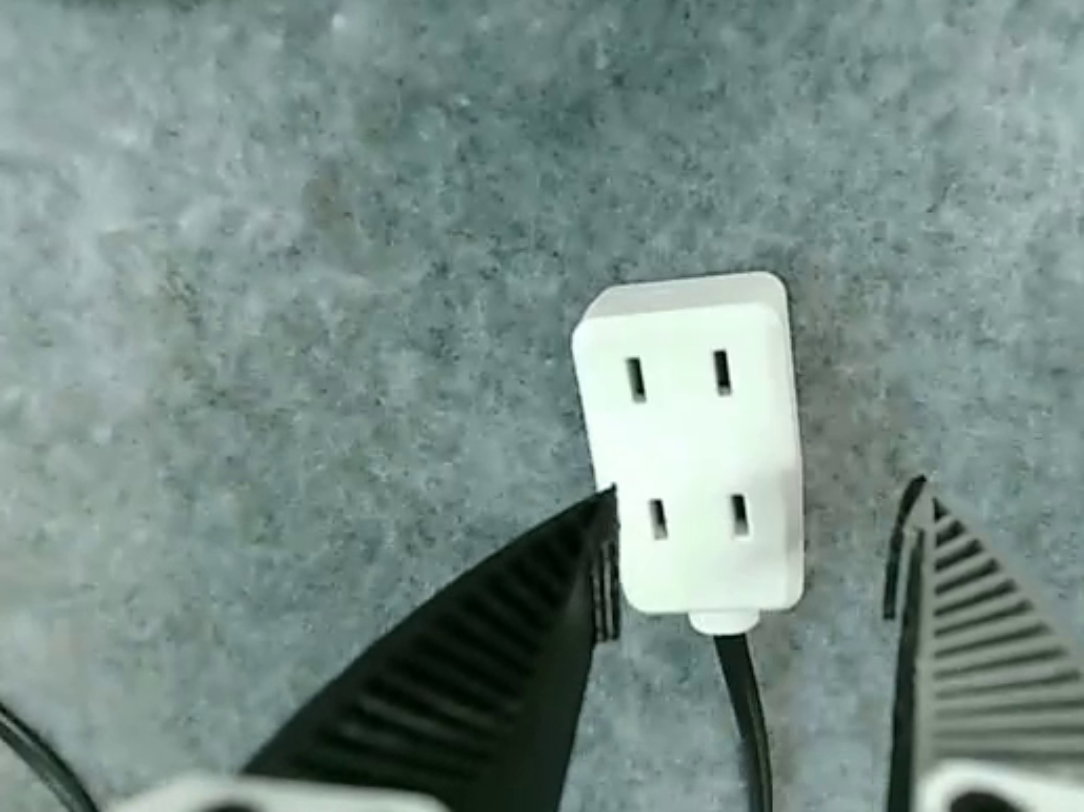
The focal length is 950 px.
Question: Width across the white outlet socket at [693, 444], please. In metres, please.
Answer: 0.029 m

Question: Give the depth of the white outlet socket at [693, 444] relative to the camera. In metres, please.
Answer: 0.131 m

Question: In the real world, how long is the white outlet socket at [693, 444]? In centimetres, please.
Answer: 5.4 cm

